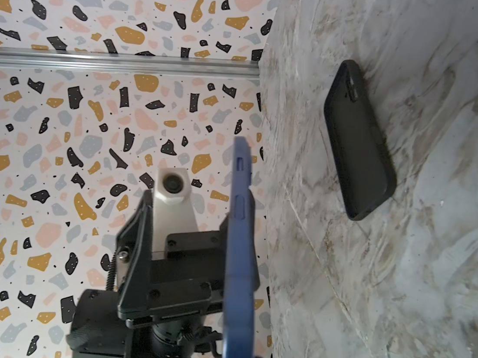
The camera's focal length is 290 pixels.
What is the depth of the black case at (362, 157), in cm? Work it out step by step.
Physical size ≈ 15.6 cm
Opposite edges: (340, 64), (375, 209)
Size in the image = √((375 − 340)² + (209 − 64)²) = 149 px
Depth = focal length × physical size ÷ size in the image = 290 × 15.6 ÷ 149 = 30.4 cm
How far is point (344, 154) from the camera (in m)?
0.328
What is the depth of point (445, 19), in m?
0.196
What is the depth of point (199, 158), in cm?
78.3
